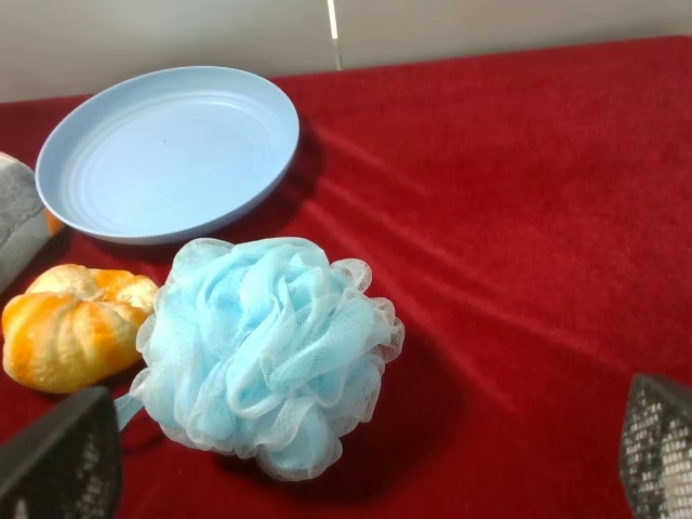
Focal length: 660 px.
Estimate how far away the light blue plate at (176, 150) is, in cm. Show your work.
Real size: about 21.8 cm
Edges: (35, 178), (298, 134)
Size in pixels = sqrt((298 - 35)^2 + (178 - 134)^2) = 267 px
Distance = focal length * real size / size in pixels = 660 * 21.8 / 267 = 53.9 cm
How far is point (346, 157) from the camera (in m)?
0.577
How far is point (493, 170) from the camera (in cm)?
55.0
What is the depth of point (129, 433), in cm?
42.3
